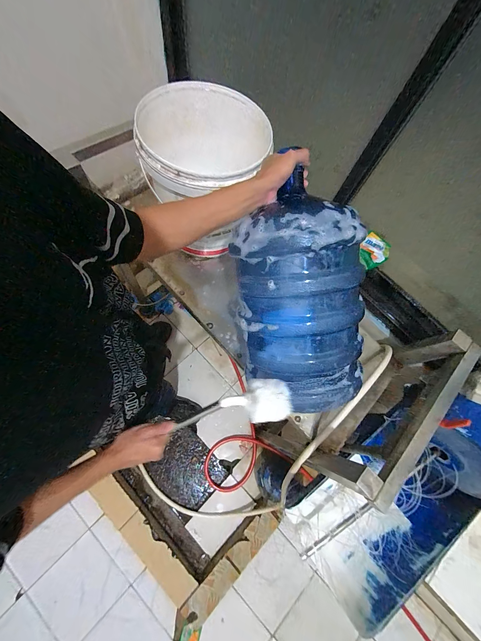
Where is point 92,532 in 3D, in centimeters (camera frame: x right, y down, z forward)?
(-63.5, 91.3, 106.0)

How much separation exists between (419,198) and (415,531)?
0.832 m

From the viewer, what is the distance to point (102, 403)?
40.9 cm

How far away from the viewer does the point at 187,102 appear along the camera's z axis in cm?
61.4

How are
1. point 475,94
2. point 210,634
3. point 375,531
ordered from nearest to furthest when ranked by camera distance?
1. point 475,94
2. point 375,531
3. point 210,634

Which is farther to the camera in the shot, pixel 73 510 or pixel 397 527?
pixel 73 510

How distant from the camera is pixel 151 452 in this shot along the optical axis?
442 millimetres

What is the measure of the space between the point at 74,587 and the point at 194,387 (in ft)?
2.938

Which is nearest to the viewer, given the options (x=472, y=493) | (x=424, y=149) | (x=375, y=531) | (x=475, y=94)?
(x=475, y=94)

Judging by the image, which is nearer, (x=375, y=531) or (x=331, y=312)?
(x=331, y=312)

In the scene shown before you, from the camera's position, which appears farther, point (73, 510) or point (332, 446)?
point (73, 510)

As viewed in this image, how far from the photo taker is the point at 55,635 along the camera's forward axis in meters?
0.926

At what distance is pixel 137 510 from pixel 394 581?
980 mm

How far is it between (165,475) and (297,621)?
0.871 meters

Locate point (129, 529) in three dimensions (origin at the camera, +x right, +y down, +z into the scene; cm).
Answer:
(-47.5, 89.1, 105.1)

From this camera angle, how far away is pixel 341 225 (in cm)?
38.6

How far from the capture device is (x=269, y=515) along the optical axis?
1.114 m

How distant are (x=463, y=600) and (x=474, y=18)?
1589mm

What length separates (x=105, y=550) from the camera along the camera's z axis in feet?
3.423

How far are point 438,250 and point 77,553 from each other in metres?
1.704

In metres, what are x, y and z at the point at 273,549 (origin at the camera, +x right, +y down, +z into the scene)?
(0.154, 1.059, 1.141)

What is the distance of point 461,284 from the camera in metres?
0.640

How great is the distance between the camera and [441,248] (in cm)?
60.5
